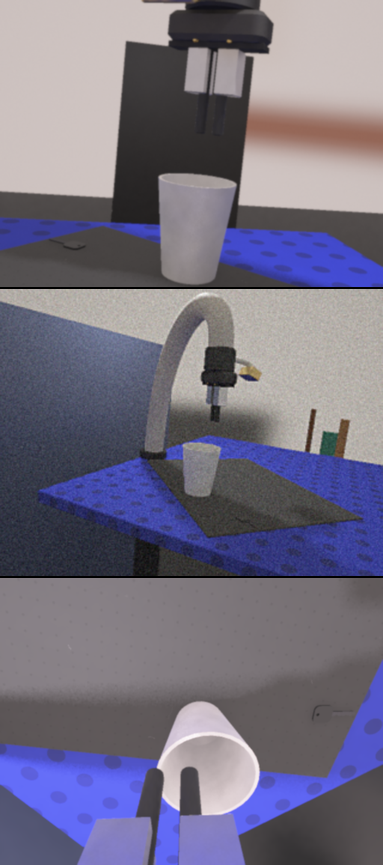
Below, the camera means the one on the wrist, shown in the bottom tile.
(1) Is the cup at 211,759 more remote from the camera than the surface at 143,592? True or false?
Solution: True
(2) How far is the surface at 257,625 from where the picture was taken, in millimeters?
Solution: About 250 mm
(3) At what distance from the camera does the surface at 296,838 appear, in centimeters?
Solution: About 168.8 cm
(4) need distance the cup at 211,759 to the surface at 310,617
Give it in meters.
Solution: About 0.188 m
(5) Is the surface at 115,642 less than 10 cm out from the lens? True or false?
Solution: False
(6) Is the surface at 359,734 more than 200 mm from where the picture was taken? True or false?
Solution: True
